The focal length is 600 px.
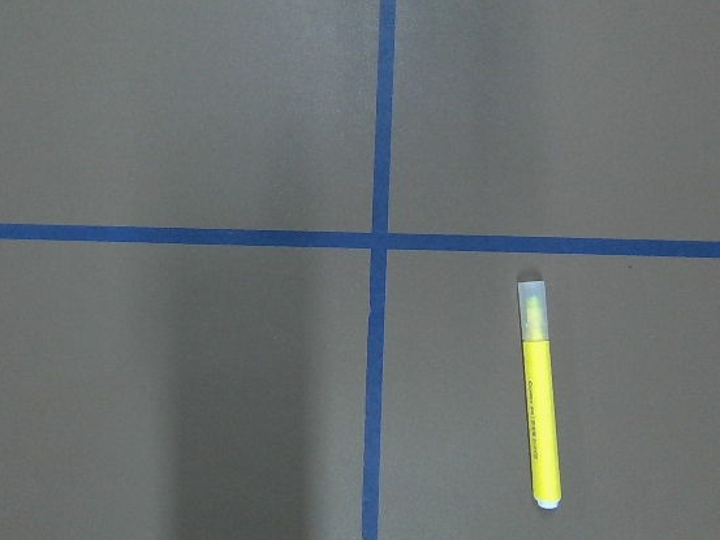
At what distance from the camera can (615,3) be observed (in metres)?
0.379

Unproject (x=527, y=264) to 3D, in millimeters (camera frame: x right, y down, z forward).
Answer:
(103, -3, 373)

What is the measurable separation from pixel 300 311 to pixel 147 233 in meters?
0.110

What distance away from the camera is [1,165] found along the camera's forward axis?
0.386m

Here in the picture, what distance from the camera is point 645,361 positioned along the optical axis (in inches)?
14.51

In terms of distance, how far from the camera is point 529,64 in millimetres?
379

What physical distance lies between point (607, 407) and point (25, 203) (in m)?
0.389

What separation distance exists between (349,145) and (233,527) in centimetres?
25.0

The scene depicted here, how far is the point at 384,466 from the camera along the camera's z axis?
1.212 ft

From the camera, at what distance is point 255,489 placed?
14.60 inches

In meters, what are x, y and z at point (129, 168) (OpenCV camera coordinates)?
(-0.148, -0.065, 0.383)

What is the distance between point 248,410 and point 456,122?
222mm

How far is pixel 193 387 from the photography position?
1.231ft

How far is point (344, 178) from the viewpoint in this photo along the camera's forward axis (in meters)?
0.379

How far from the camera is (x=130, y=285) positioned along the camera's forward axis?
37.9cm

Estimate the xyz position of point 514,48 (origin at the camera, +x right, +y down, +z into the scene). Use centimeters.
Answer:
(9.7, -13.9, 37.9)

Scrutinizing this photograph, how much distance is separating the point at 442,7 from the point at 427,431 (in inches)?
10.47

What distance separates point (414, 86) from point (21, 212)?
0.871 feet
